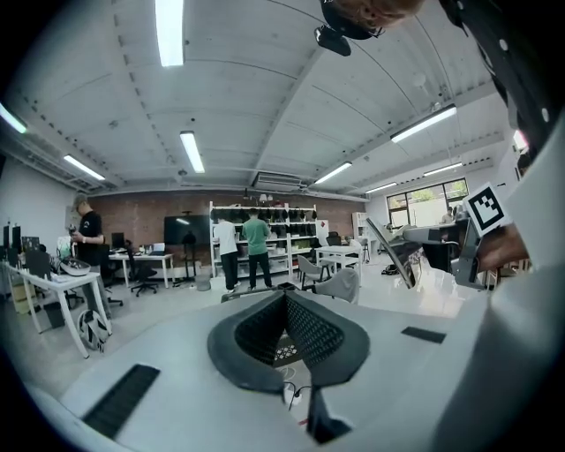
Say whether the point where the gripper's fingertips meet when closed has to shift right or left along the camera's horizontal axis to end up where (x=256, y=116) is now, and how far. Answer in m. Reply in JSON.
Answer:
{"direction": "left", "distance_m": 0.407}

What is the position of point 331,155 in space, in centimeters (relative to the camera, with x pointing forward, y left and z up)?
(286.1, -115.1, 165.2)

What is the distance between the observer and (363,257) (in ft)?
13.869

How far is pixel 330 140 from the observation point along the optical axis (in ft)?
7.586

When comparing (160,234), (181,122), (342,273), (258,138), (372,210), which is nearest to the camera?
(342,273)

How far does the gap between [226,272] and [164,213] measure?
2.489 meters

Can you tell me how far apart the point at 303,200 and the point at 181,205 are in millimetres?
3849

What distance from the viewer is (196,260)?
10.242 feet

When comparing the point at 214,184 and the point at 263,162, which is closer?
the point at 263,162

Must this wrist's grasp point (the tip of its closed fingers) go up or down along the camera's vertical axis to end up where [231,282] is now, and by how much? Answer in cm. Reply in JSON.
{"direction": "down", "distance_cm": 110.6}

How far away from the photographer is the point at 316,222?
4113 mm

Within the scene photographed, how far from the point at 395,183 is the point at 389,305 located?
13.920 ft

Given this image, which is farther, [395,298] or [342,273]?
[395,298]

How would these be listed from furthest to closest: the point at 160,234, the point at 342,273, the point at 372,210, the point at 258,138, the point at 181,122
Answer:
the point at 372,210 → the point at 160,234 → the point at 258,138 → the point at 181,122 → the point at 342,273

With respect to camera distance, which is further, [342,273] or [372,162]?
[372,162]

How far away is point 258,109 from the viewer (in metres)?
1.538

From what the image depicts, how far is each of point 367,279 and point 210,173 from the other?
4.718 metres

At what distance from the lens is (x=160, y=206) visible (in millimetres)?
2896

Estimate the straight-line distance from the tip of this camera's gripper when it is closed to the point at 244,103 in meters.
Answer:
2.193

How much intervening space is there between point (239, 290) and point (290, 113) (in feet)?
10.593

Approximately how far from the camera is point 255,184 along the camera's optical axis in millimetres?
3711

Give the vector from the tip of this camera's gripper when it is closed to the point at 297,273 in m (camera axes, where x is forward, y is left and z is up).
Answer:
(3.555, -0.418, -1.319)

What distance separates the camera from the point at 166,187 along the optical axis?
2.938m

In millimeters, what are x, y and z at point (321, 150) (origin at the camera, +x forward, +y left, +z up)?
(2657, -854, 1649)

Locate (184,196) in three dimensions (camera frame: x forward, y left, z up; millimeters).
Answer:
(3210, 2746, 809)

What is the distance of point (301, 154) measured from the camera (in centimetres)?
278.4

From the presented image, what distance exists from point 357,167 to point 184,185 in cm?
497.2
